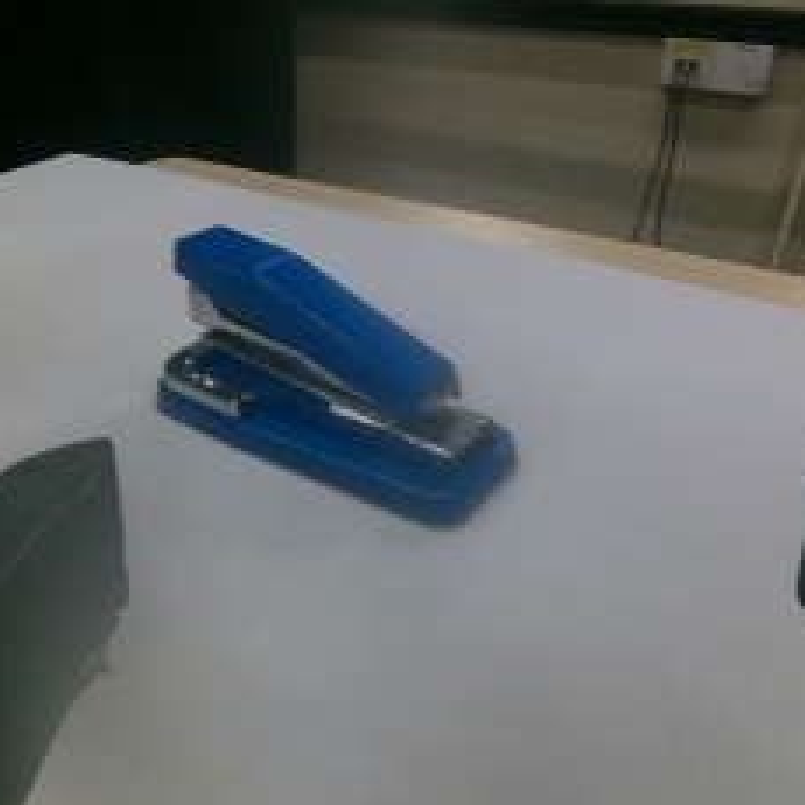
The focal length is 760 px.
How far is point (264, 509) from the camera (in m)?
0.239
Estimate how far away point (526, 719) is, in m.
0.176
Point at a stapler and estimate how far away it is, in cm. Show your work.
Pixel: (306, 379)
Edge pixels: (295, 468), (364, 307)
Size in pixels = √((364 - 295)² + (468 - 307)²) = 175 px
Physical size ≈ 5.8 cm
Distance = focal length × physical size / size in pixels = 760 × 5.8 / 175 = 25.2 cm
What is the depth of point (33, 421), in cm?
28.1
